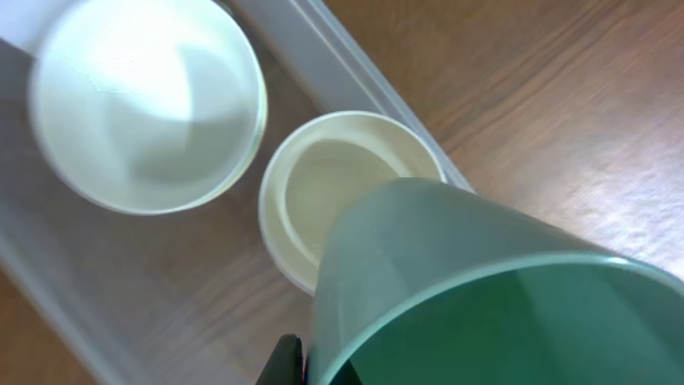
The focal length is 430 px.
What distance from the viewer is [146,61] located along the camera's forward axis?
23.1 cm

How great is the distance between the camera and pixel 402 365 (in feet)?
0.476

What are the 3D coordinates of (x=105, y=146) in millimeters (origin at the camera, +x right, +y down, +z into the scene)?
(-132, -26, 231)

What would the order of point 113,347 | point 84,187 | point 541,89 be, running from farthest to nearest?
point 541,89 → point 113,347 → point 84,187

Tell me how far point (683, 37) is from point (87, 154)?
1.302ft

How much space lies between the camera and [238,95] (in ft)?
0.795

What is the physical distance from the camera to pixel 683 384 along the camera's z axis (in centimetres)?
9.8

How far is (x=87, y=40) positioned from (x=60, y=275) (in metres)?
0.166

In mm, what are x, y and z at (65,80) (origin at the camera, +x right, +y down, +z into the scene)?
(-145, -59, 217)

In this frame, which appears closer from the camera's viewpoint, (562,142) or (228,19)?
(228,19)

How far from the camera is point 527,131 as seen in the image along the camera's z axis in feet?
1.012

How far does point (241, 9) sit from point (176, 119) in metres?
0.094

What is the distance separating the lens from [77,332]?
284mm

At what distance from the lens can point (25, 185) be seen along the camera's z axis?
0.928 ft

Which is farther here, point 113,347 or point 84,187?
point 113,347

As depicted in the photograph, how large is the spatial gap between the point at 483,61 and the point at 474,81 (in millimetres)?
15

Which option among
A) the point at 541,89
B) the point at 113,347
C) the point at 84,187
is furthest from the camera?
the point at 541,89

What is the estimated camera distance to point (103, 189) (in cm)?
22.2

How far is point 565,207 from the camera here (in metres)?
0.310

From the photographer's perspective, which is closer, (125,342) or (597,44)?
(125,342)

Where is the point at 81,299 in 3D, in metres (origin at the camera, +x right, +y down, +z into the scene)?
(-0.182, 0.075, 0.285)

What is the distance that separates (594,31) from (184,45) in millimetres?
276

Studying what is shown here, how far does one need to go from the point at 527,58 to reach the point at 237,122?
0.206 meters
